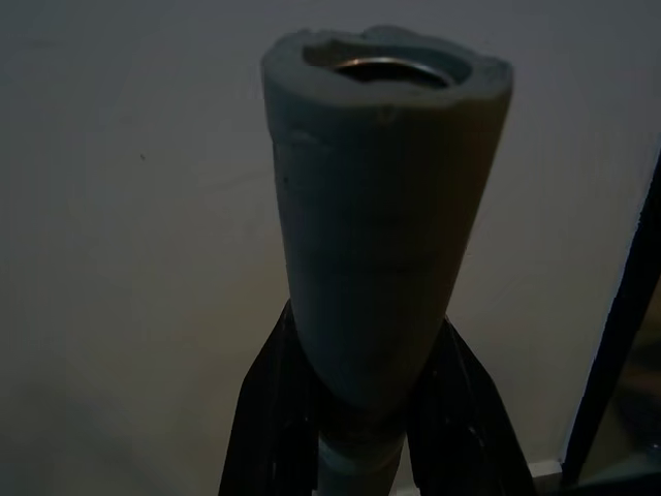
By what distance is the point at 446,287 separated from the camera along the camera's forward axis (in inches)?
2.45

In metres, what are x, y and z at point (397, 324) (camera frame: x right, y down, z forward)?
(0.009, 0.011, 0.060)

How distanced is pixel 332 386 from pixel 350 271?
2.5cm

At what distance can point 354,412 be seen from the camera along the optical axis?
0.073m

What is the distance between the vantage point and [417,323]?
0.202 feet

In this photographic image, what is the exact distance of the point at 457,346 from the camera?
0.074 metres

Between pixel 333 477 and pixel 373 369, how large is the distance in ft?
0.140

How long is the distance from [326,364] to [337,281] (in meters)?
0.018

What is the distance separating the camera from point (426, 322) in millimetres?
63

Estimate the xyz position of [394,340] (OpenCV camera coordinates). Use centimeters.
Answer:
(0.9, 1.4, 6.2)

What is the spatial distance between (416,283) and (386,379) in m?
0.020

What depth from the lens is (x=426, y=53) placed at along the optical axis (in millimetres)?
69

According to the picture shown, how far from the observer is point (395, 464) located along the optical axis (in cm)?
9.9

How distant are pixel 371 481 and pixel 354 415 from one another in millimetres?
34

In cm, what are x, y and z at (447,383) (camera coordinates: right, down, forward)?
(1.9, 2.2, 6.8)

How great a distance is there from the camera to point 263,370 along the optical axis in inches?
2.72

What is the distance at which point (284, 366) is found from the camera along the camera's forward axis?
0.067 metres
